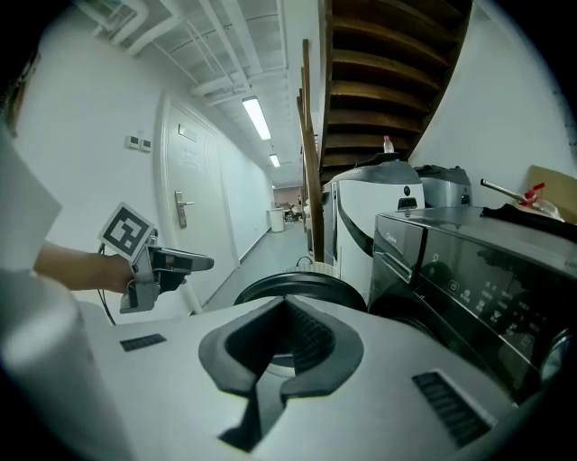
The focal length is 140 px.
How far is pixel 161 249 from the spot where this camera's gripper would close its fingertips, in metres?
0.191

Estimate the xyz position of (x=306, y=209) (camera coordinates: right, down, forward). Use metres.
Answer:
(0.324, -0.302, 2.187)

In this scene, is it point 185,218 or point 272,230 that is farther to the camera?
point 272,230

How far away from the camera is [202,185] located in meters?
1.365

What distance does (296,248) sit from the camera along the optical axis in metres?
2.552

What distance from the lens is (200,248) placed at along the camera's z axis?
126.6 centimetres

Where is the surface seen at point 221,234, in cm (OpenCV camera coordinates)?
(-85.0, 8.8, 168.8)

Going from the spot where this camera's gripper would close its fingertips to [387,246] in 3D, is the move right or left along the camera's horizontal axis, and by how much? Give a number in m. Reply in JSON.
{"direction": "right", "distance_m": 0.277}

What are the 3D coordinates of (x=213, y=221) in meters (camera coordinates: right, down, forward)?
(-0.882, -0.083, 1.534)

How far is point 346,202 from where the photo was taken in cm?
74.7

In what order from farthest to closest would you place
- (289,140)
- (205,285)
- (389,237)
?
(289,140) → (205,285) → (389,237)

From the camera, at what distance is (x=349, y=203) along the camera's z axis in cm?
72.8

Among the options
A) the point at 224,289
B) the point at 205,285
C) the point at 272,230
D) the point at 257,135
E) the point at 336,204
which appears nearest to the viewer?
the point at 336,204

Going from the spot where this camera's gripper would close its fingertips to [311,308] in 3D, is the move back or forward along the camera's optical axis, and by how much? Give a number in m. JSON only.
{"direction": "back", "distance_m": 0.022}

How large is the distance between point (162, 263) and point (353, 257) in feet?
2.666

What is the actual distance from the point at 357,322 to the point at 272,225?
13.777 ft

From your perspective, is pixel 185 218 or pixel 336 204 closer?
pixel 336 204

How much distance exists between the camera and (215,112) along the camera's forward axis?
1.509m

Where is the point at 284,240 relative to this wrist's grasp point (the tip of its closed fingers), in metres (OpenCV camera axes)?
(-0.034, 0.251, 3.051)

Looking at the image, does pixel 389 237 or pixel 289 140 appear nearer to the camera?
pixel 389 237

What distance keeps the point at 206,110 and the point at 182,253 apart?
7.085 feet

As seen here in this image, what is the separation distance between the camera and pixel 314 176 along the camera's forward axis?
62.61 inches

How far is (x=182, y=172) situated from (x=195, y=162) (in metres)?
0.252

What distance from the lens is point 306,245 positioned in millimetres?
2668

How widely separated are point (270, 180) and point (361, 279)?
433.6 cm

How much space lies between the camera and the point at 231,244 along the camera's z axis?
192.8 centimetres

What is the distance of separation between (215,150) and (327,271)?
2027mm
